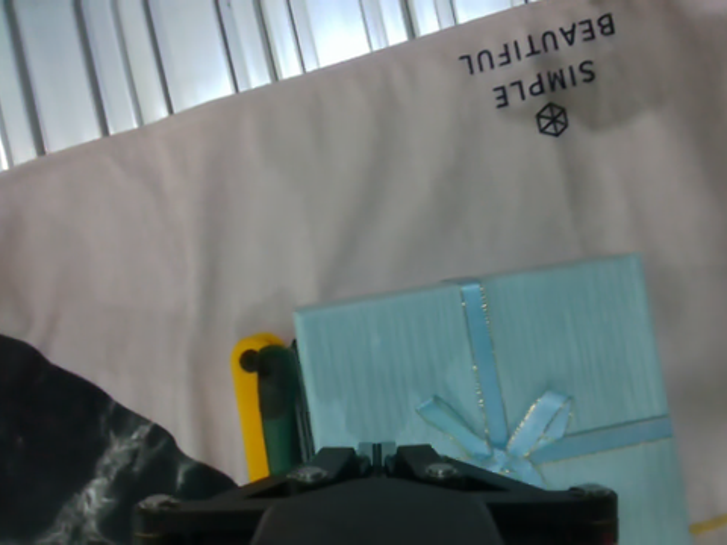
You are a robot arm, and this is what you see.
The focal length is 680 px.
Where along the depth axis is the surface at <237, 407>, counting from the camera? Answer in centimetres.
About 37.9 centimetres
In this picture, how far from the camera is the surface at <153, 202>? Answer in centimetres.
About 38.4 centimetres
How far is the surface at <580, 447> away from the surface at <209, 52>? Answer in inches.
About 11.1 inches
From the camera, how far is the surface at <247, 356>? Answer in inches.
About 14.0 inches
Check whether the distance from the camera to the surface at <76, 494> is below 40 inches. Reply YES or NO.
YES
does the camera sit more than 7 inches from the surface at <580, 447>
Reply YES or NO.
YES
